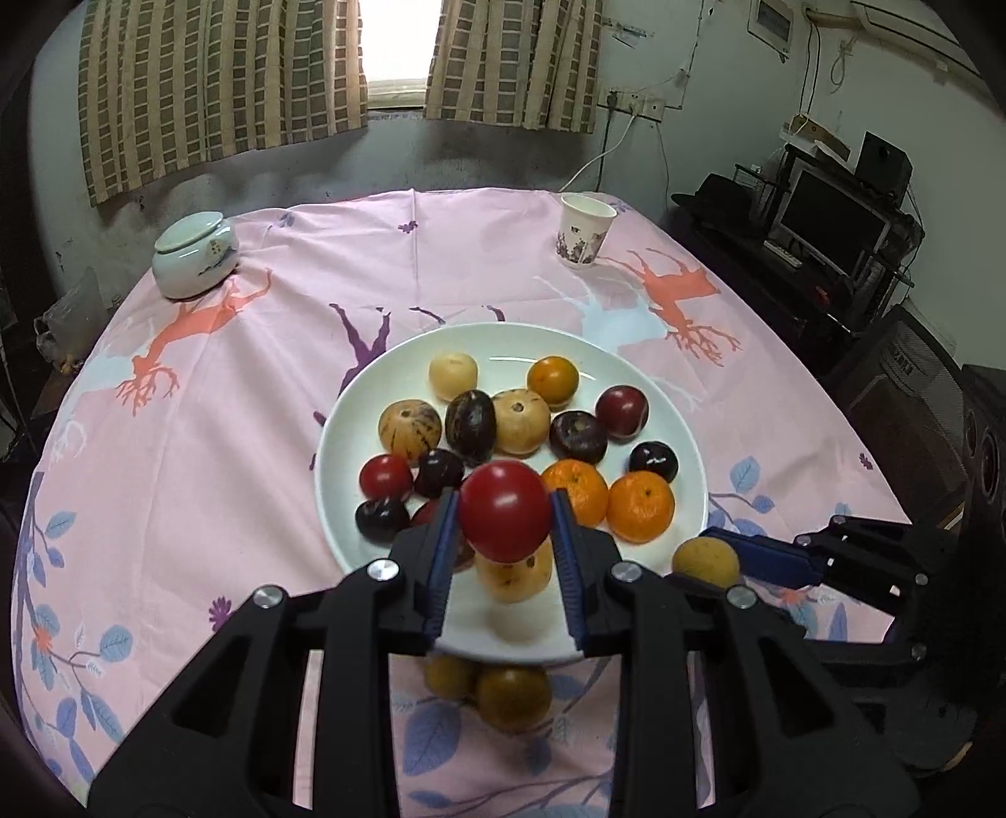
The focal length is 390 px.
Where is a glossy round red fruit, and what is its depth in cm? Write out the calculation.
Location: (504, 509)
Edge pixels: (458, 511), (551, 511)
Span in pixels = 551 - 458 = 93 px
Actual span ≈ 2.7 cm
Distance = focal length × actual span / span in pixels = 390 × 2.7 / 93 = 11.3 cm
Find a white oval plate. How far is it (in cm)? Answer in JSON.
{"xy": [483, 628], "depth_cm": 18.0}
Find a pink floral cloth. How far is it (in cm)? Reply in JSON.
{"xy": [232, 438], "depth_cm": 24.8}
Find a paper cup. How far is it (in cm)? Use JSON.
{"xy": [585, 223], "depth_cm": 42.2}
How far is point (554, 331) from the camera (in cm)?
32.1
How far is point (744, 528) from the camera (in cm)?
24.6
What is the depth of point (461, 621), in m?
0.18
